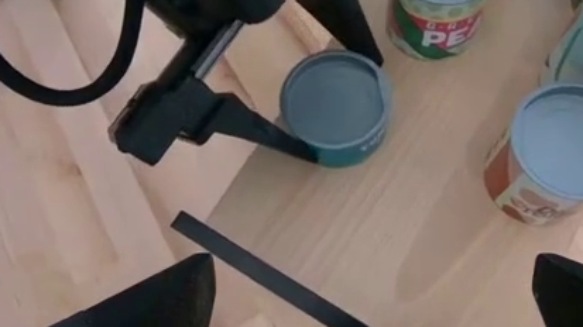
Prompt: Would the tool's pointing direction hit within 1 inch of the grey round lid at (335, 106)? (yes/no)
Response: Yes.

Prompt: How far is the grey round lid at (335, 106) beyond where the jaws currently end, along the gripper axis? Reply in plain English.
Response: The along-axis distance from the fingertips to the grey round lid at (335, 106) works out to 17.8 centimetres.

